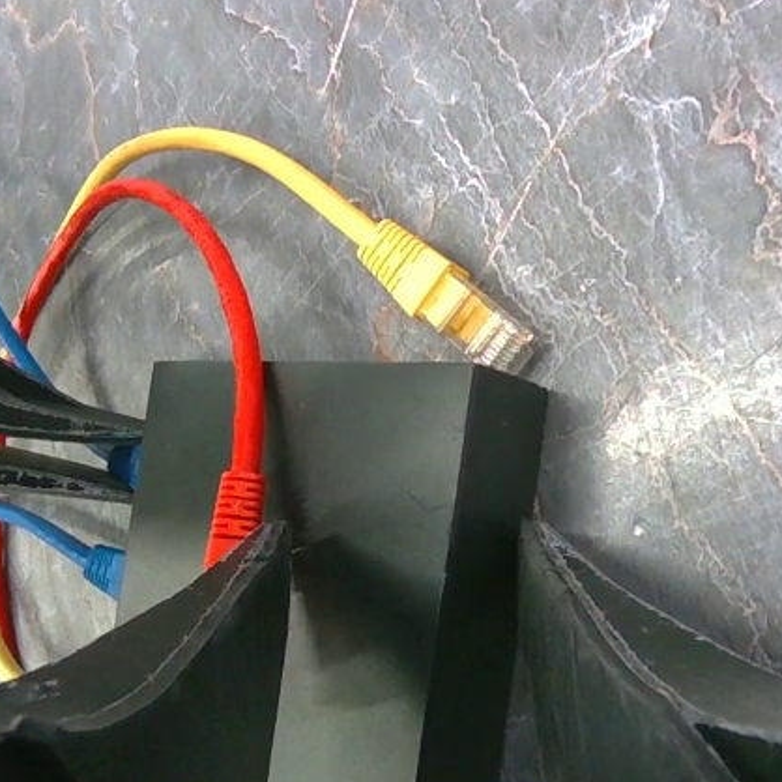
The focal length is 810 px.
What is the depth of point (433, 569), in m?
0.137
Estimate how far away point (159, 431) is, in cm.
19.5
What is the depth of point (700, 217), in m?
0.141
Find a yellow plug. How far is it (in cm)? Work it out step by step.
Position in the image: (427, 283)
Endpoints: (430, 322), (465, 274)
Size in the image = √((465 - 430)² + (322 - 274)²) = 59 px
True size ≈ 1.2 cm
Distance from the camera = focal length × true size / size in the image = 810 × 1.2 / 59 = 16.5 cm
